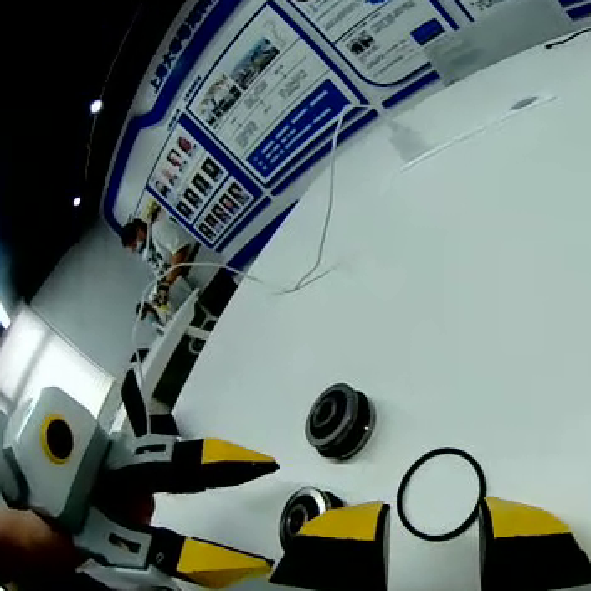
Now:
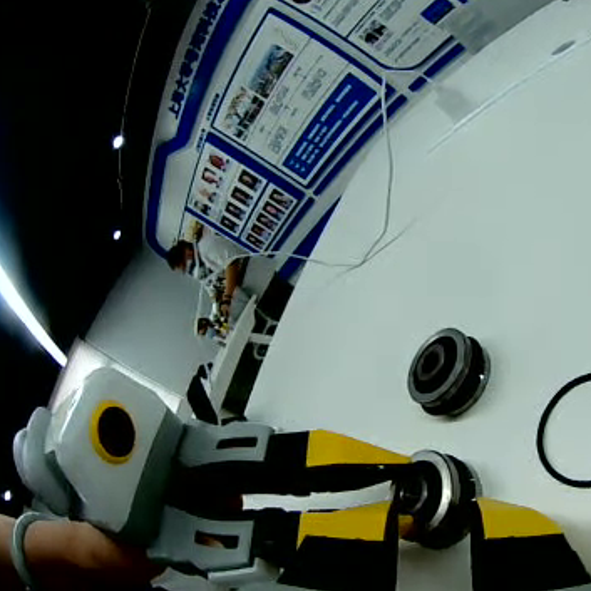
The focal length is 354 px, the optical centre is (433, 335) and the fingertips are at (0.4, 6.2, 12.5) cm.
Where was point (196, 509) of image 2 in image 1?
[113, 515]
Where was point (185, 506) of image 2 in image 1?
[105, 510]
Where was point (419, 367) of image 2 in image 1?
[315, 414]
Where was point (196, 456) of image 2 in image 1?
[119, 461]
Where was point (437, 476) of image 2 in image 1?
[316, 510]
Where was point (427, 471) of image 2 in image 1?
[309, 504]
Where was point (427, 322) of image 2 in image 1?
[334, 365]
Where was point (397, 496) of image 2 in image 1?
[285, 521]
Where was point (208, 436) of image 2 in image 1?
[128, 446]
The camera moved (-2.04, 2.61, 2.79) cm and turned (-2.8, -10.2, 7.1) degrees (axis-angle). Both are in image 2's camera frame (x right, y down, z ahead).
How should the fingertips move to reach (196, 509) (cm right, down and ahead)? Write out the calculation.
Same point in image 1: (113, 515)
Lens distortion: too large to triangulate
Estimated depth: about 13.5 cm
Right of the camera: about -12.1 cm
Down from the camera: about 9.0 cm
From the fingertips = (right, down, depth) - fingertips = (-12.1, 9.0, 13.5) - (0.4, 6.2, 12.5) = (-12.5, 2.8, 1.0) cm
Is that point where the fingertips would close? no
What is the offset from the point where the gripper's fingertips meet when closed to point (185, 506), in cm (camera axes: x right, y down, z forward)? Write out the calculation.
Same point in image 1: (105, 510)
Lens distortion: too large to triangulate
Estimated depth: about 13.4 cm
Right of the camera: about -12.9 cm
Down from the camera: about 8.9 cm
From the fingertips = (right, down, depth) - fingertips = (-12.9, 8.9, 13.4) - (0.4, 6.2, 12.5) = (-13.3, 2.7, 0.9) cm
Is that point where the fingertips would close? no
